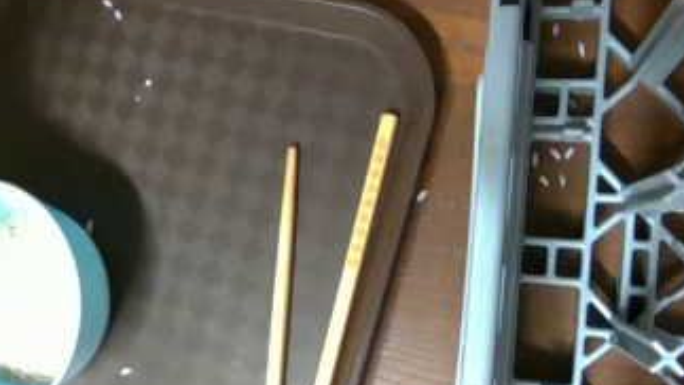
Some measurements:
Using depth, how far is the surface at [596, 257] from the surface at [286, 252]? No need to be exact. Reply in plain English. Answer: Straight-line distance, the surface at [596, 257] to the surface at [286, 252]: 5 in.
Camera-to-surface at [526, 180] range? No need to be exact. Use a full sentence. Answer: The estimated depth of the surface at [526, 180] from the camera is 12 in.
How far do you reckon the surface at [492, 324] is from the surface at [526, 180]? No need to be exact. Use a full sentence. Answer: The direct distance between the surface at [492, 324] and the surface at [526, 180] works out to 4 in.
